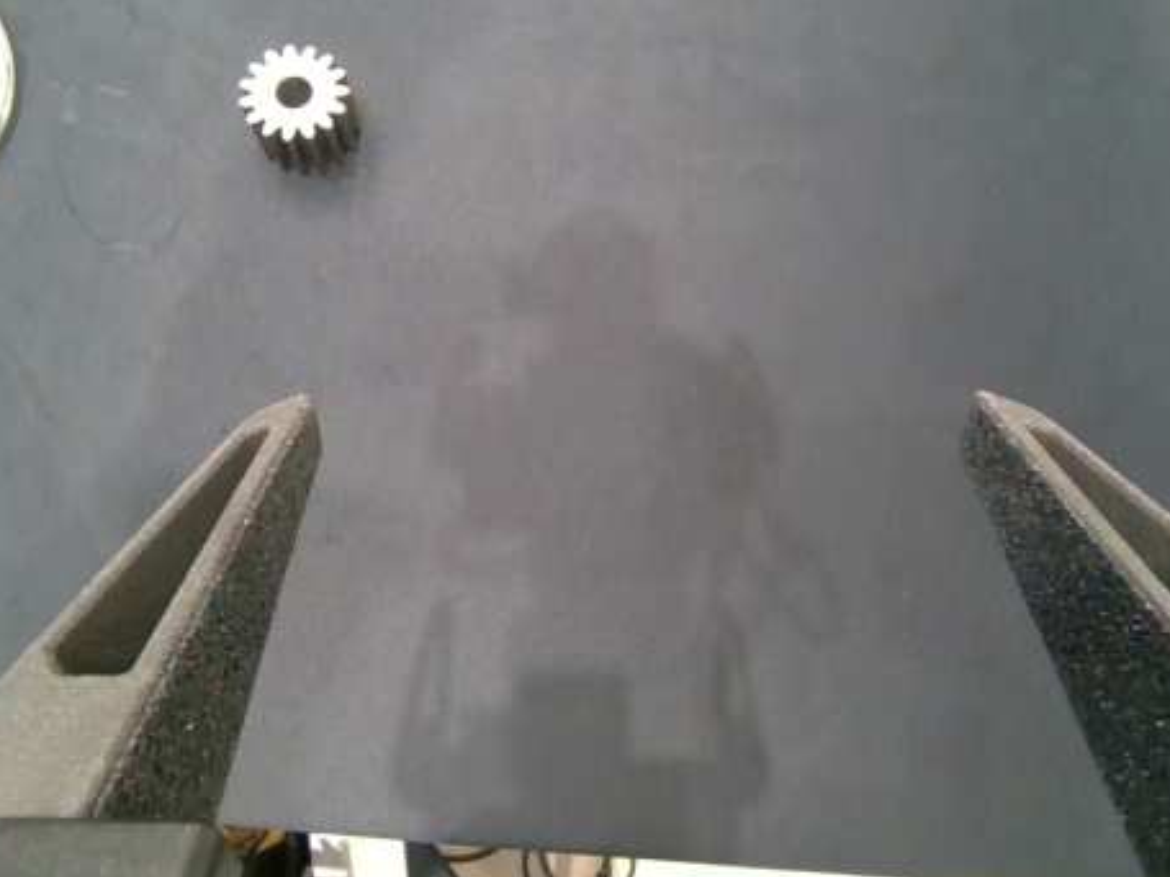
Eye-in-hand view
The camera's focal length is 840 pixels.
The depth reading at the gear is 331 mm.
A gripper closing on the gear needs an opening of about 40 mm.
